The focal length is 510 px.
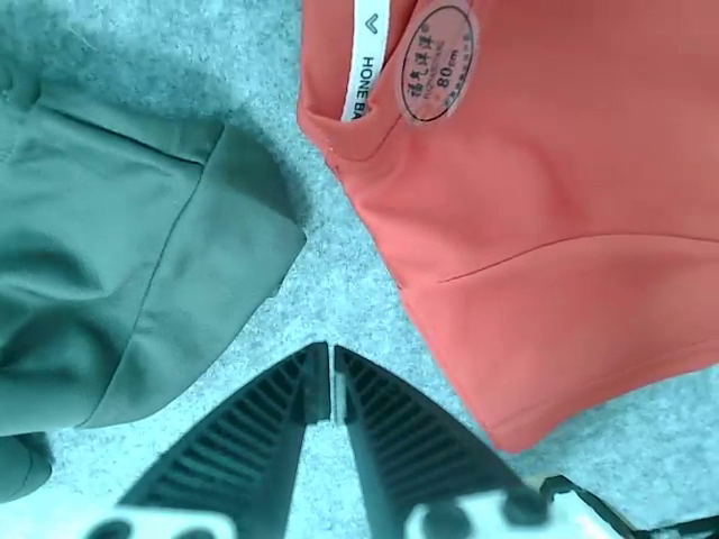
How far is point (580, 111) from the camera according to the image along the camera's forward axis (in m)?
0.181

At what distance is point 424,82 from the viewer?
164 millimetres

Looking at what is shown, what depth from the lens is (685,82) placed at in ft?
0.584

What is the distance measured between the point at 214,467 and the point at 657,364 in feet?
0.685

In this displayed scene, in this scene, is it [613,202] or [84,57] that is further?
[613,202]

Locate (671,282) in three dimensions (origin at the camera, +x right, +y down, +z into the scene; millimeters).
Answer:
(129, 5, 209)

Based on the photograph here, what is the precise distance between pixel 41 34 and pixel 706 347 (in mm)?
285

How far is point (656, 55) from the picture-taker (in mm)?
174

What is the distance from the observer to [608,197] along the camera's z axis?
0.194 m

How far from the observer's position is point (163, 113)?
6.96 inches

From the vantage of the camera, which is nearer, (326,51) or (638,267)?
(326,51)

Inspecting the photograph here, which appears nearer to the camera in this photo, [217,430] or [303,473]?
[217,430]

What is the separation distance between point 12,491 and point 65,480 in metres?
0.030

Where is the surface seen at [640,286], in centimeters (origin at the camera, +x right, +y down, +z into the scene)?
(11.7, 0.7, 21.0)

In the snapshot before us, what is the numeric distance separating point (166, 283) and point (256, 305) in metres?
0.031

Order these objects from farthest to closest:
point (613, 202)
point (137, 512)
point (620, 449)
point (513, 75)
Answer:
point (620, 449) > point (613, 202) > point (513, 75) > point (137, 512)

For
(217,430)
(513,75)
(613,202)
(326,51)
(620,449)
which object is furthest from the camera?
(620,449)

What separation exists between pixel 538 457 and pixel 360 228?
14.5 centimetres

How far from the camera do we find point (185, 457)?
90 millimetres

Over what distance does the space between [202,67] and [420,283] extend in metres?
0.107

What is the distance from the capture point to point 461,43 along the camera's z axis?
0.531ft

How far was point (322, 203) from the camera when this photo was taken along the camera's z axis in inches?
7.56

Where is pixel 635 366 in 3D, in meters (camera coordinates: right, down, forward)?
(0.123, 0.042, 0.225)
